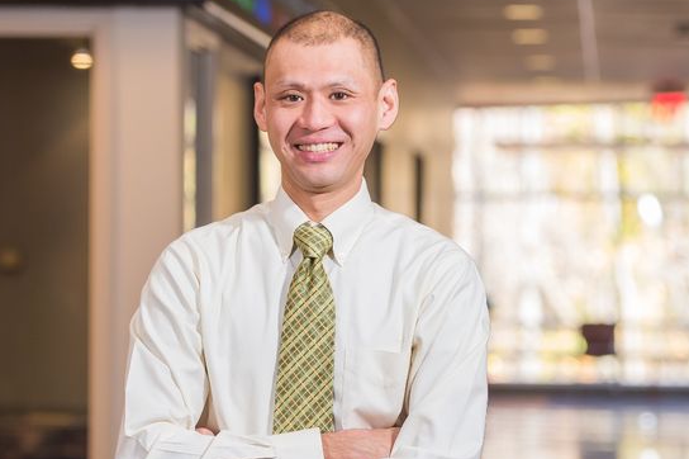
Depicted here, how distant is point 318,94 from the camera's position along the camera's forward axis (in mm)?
2367

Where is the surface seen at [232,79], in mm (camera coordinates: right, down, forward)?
(-503, -673, 7383)

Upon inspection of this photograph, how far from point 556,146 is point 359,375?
18.3 metres

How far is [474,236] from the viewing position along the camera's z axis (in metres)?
20.7

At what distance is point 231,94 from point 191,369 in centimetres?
499

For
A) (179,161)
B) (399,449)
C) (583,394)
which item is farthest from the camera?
(583,394)

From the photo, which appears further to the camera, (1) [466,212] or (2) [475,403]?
(1) [466,212]

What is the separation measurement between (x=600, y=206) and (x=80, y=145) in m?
14.4

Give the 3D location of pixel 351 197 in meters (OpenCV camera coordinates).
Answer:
(0.01, -0.05, 2.50)

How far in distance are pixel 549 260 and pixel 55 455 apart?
573 inches

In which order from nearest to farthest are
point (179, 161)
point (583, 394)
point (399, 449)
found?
1. point (399, 449)
2. point (179, 161)
3. point (583, 394)

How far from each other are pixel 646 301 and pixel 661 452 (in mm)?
7410

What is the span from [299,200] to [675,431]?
1290 centimetres

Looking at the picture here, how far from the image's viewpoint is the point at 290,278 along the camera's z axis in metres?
2.47

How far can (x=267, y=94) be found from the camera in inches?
94.5

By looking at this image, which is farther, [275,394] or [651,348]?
[651,348]

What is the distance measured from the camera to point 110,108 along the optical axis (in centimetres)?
616

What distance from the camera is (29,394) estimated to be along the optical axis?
887 cm

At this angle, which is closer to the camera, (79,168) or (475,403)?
(475,403)

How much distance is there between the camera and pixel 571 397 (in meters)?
19.2

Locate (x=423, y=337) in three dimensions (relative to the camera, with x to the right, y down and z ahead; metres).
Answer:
(0.12, 0.16, 2.41)

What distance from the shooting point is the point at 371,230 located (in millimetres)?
2488

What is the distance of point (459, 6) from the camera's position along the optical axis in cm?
1187
